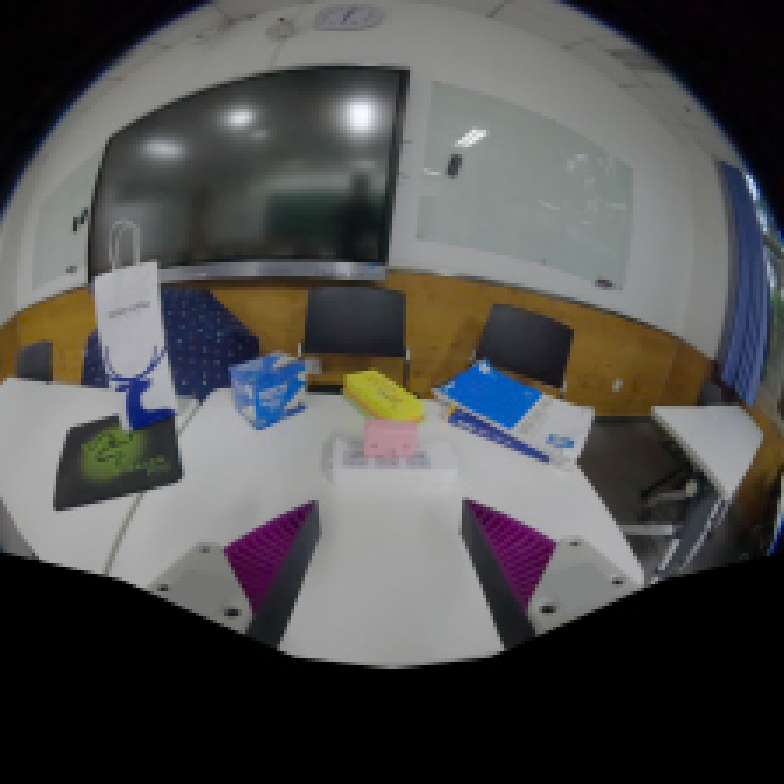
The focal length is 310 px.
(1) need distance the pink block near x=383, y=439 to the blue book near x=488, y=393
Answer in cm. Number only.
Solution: 32.2
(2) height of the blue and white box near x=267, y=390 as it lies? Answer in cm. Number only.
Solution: 8.9
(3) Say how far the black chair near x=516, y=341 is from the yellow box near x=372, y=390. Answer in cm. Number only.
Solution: 100.1
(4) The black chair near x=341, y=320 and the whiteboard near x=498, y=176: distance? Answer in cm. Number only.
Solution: 111.1
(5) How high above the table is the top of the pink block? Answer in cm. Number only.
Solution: 8.6
